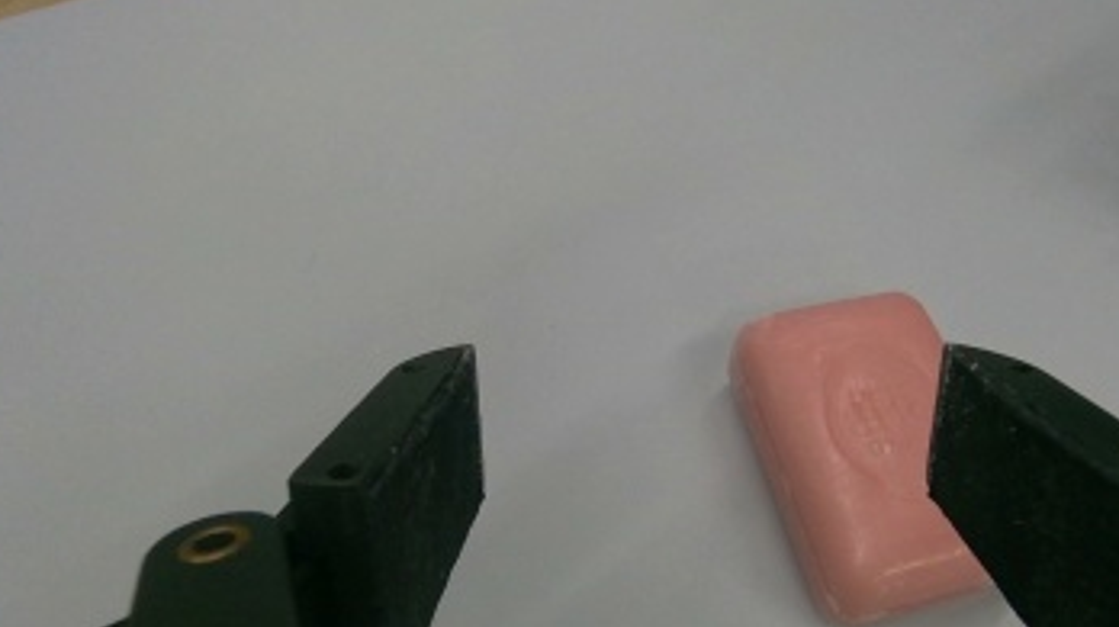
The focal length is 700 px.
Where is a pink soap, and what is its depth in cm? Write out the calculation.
Location: (834, 371)
Opposite edges: (820, 307), (911, 606)
Size in pixels = sqrt((911 - 820)**2 + (606 - 307)**2) = 313 px
Real size ~ 7.5 cm
Distance = focal length * real size / size in pixels = 700 * 7.5 / 313 = 16.8 cm
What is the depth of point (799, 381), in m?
0.170
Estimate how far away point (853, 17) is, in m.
0.308
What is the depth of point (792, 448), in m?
0.164
